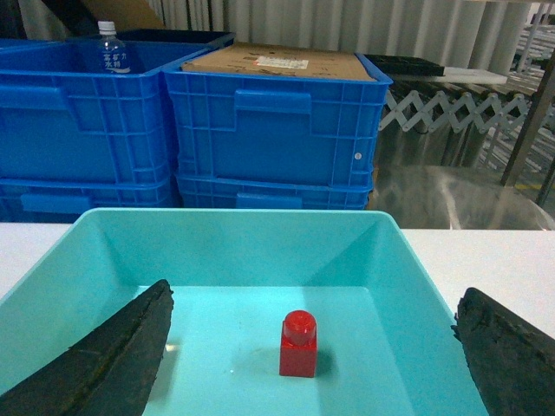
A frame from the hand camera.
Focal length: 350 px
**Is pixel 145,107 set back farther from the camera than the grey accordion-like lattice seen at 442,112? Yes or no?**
No.

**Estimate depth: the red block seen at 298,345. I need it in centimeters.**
~28.4 cm.

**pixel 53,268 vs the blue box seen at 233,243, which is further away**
The blue box seen at 233,243.

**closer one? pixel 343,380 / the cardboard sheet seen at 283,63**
Pixel 343,380.

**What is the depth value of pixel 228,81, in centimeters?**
~46.9 cm.

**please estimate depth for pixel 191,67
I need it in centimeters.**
~49.1 cm.

